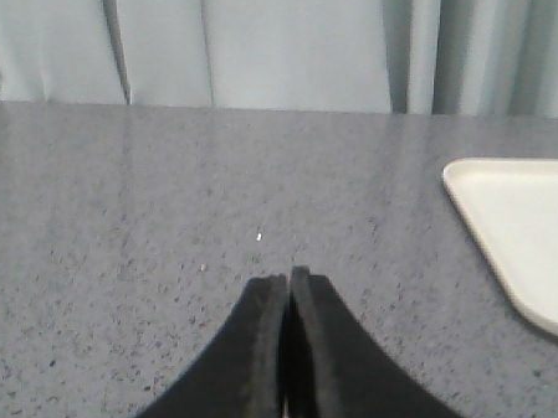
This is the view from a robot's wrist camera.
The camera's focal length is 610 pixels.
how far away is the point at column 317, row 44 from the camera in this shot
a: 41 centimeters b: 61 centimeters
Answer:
b: 61 centimeters
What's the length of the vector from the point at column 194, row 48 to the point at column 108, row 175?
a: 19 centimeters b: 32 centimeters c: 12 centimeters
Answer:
a: 19 centimeters
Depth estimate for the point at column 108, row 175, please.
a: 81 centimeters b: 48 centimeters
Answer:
b: 48 centimeters
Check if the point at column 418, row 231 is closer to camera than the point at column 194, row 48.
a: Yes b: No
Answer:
a: Yes
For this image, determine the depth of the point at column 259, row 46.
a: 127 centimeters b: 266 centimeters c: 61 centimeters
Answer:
c: 61 centimeters
